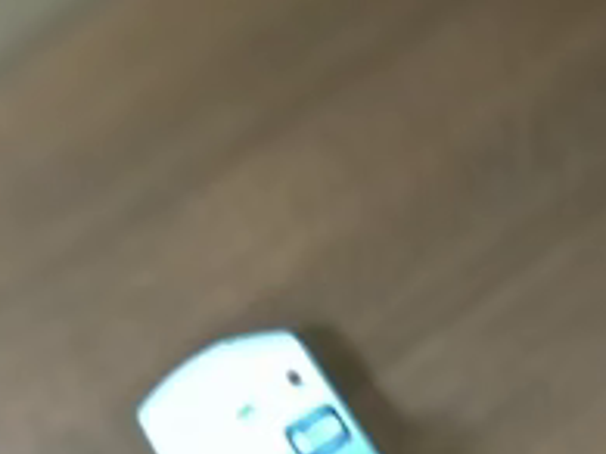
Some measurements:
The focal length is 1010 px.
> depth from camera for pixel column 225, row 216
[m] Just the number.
0.447
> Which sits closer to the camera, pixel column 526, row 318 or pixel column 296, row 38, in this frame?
pixel column 526, row 318
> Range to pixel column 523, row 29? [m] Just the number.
0.436
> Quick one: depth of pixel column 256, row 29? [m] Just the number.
0.481
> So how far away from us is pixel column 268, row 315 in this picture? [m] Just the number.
0.423
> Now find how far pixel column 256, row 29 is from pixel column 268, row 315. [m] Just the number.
0.143
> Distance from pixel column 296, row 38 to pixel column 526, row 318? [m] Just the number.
0.174
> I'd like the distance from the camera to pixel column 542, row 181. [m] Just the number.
0.408
